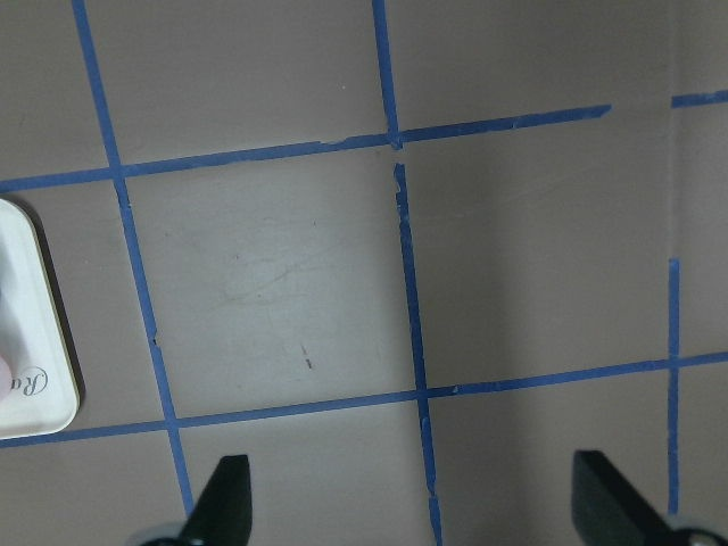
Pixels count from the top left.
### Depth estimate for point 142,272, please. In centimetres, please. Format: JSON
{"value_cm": 47.0}

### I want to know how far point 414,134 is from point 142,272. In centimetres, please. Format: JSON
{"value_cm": 26.9}

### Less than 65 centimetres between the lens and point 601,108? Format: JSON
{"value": true}

